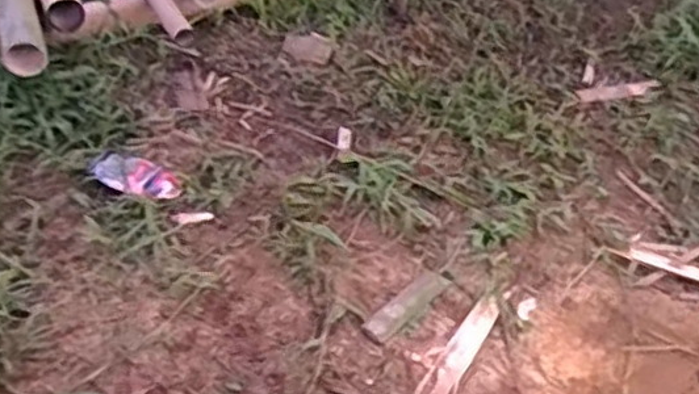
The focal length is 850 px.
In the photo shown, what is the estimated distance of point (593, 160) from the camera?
1372 mm

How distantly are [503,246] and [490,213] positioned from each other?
71 mm

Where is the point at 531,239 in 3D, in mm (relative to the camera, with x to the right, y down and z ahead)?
(262, 61, 1206)

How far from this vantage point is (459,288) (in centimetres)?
112.9

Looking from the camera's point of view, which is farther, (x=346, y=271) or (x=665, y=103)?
(x=665, y=103)

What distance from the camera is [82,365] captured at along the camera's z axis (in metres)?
0.999

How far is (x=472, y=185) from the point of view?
50.96 inches

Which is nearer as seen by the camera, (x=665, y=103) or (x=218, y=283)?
(x=218, y=283)

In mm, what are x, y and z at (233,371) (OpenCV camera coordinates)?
(-134, 202, 996)

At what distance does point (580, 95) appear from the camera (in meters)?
1.516

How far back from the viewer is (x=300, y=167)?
51.30 inches

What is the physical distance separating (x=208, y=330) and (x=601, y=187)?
65.5 cm

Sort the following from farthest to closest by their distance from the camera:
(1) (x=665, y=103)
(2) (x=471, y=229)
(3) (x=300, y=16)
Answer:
(3) (x=300, y=16), (1) (x=665, y=103), (2) (x=471, y=229)

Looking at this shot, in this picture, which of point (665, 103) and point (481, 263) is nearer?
point (481, 263)

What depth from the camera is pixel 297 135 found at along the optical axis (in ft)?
4.546

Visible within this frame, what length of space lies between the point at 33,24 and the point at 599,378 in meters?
1.050

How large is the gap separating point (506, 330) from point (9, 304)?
1.984 feet

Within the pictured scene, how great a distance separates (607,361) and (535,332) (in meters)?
0.096

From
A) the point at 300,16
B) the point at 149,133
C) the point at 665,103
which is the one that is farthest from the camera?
the point at 300,16

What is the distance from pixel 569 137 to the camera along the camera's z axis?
1.409m

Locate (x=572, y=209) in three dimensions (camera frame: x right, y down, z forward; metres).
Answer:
(0.337, 0.019, 1.265)

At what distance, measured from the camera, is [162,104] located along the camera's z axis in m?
1.420

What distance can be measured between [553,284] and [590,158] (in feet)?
1.028
